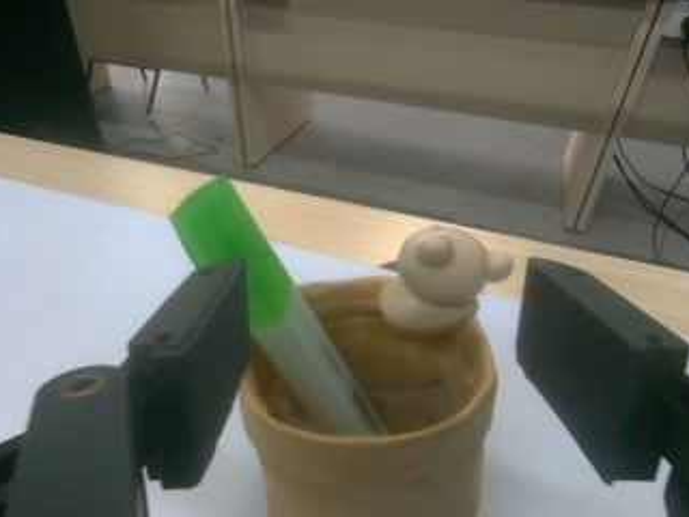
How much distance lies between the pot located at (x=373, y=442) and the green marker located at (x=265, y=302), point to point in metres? approximately 0.05 meters
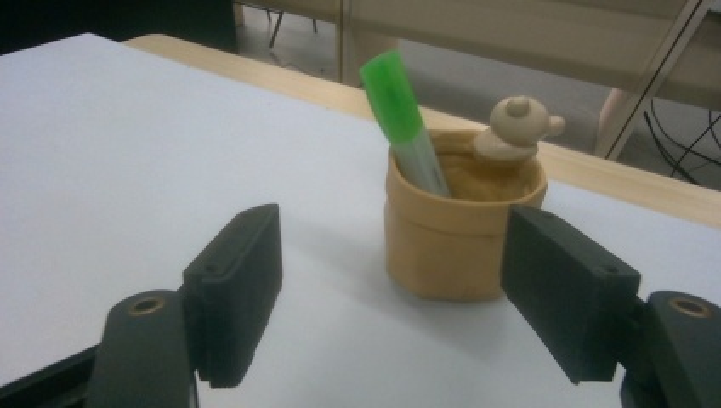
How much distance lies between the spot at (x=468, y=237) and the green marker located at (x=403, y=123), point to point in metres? approximately 0.06 meters
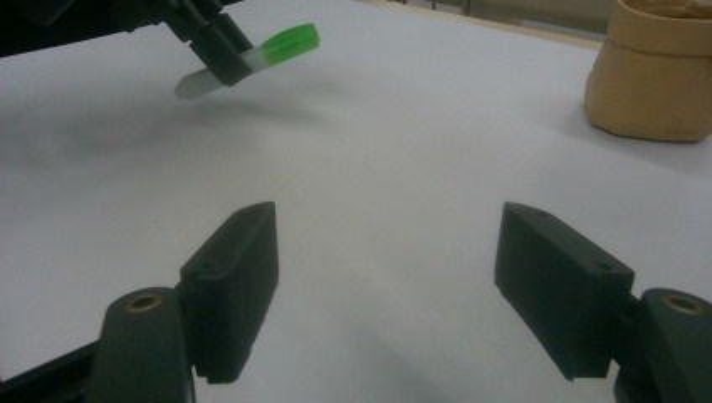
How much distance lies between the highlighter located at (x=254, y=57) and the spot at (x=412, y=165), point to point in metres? approximately 0.14 meters
